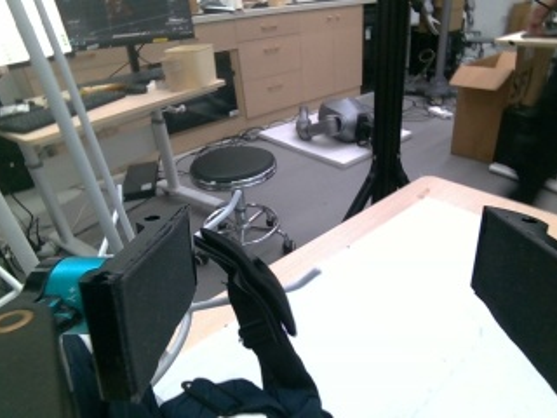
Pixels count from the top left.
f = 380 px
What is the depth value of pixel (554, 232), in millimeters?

524 mm

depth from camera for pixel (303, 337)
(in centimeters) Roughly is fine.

40 cm

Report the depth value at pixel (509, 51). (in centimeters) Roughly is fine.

198 cm

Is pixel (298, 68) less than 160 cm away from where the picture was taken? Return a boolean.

false

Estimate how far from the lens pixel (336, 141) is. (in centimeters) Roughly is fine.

251 cm

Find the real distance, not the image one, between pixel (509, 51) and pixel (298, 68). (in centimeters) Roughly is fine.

153 cm

